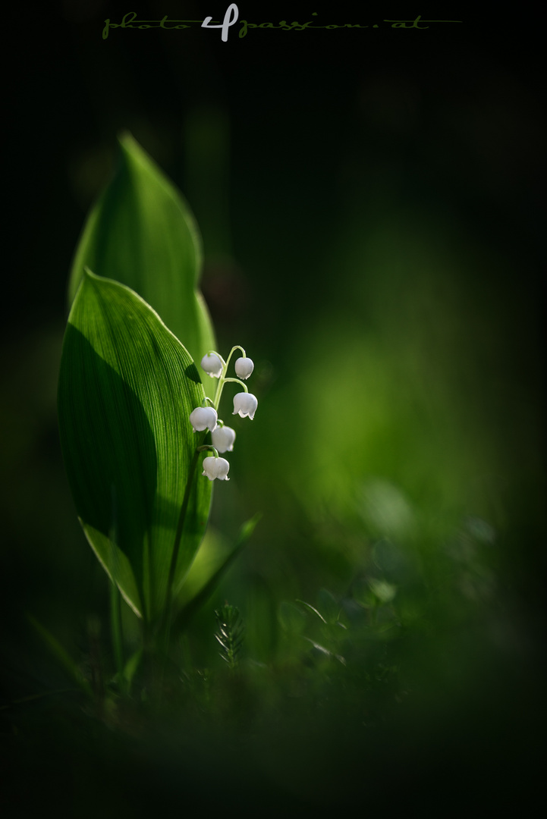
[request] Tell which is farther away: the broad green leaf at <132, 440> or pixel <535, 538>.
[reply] pixel <535, 538>
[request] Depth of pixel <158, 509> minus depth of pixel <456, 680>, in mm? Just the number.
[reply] 36
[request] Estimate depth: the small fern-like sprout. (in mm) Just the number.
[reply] 246
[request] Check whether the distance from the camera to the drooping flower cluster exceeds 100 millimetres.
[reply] Yes
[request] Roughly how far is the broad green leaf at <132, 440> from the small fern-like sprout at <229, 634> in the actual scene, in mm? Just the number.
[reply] 92
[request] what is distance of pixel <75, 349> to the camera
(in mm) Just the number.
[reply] 256
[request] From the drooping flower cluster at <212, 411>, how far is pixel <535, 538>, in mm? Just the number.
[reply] 248
